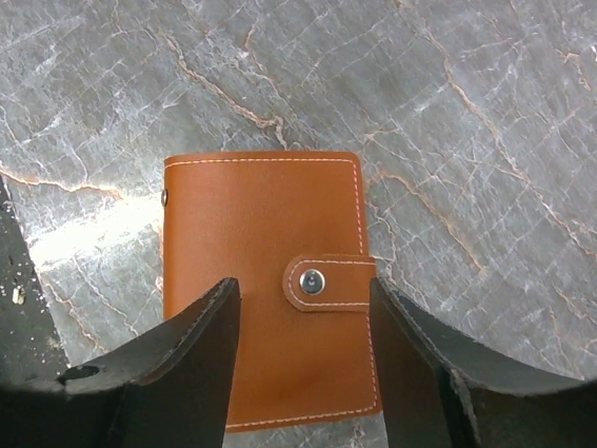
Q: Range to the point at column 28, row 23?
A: 191 mm
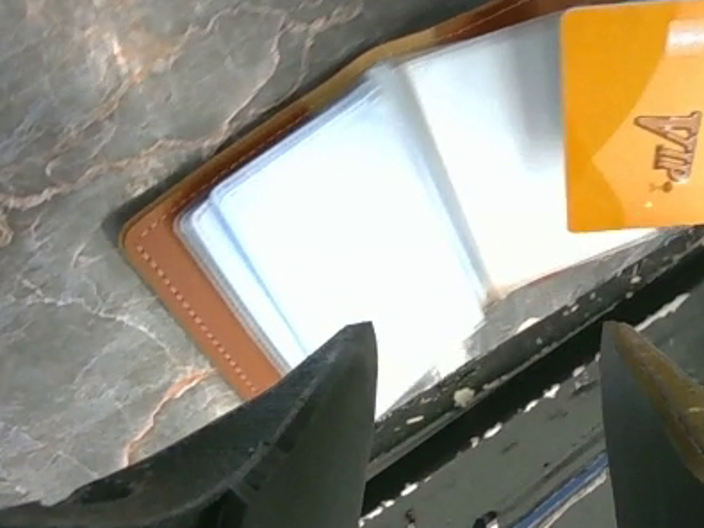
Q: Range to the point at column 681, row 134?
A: 172 mm
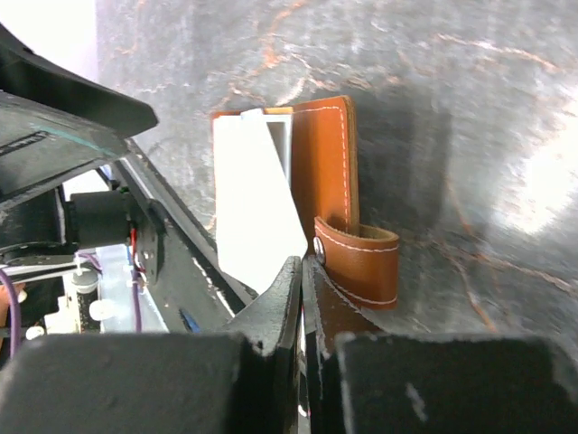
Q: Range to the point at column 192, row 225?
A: 342 mm
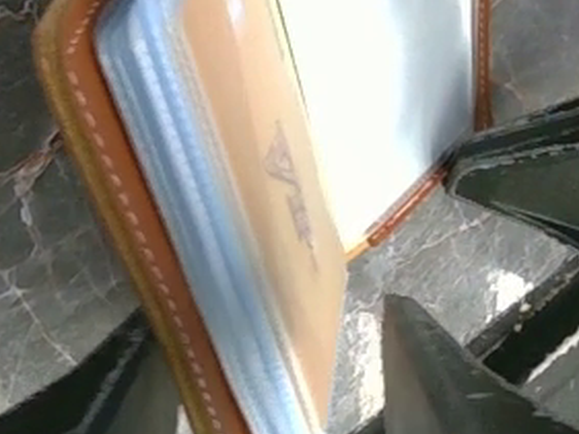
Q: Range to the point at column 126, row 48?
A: 109 mm
